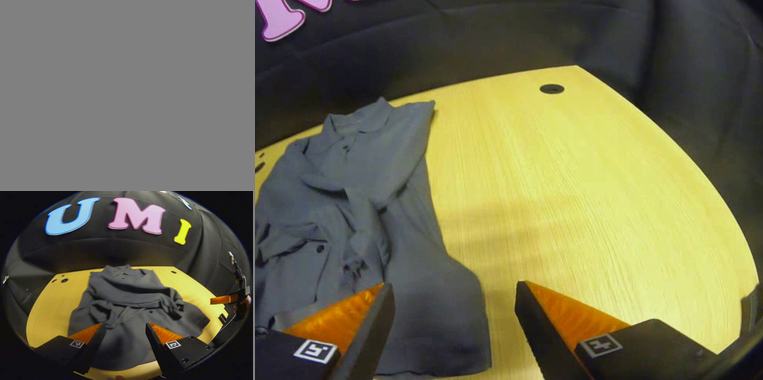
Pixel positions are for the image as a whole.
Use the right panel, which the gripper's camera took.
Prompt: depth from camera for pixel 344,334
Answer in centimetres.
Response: The camera is 7.0 centimetres from pixel 344,334.

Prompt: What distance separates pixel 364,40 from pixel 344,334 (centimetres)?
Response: My estimate is 57.6 centimetres.

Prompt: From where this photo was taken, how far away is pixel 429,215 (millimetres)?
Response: Around 294 millimetres.

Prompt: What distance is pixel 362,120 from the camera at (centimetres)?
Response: I'd say 51.6 centimetres.

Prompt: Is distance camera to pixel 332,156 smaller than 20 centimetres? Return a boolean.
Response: false

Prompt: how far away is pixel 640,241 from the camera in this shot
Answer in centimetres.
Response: Pixel 640,241 sits about 24.1 centimetres away.

